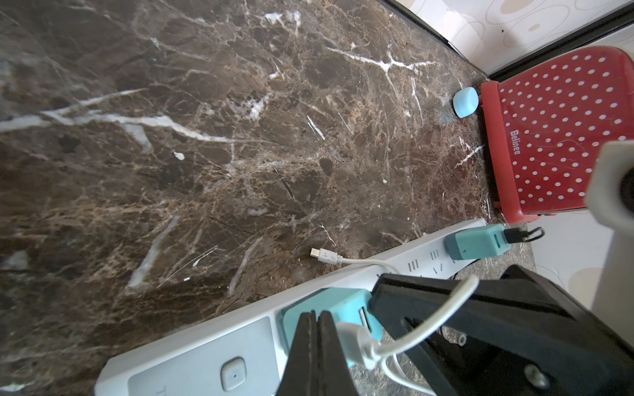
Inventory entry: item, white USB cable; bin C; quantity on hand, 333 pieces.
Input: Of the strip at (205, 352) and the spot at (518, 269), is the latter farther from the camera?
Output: Yes.
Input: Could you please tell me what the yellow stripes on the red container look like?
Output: It has white polka dots, not yellow stripes.
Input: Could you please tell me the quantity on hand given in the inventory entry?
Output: 333 pieces
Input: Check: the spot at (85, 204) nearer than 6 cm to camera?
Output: No.
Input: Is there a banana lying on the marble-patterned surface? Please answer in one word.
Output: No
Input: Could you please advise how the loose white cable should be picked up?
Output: Please grip it gently just behind the connector, without pulling or sharply bending the cord.
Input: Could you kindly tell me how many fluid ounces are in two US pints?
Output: 32 US fluid ounces
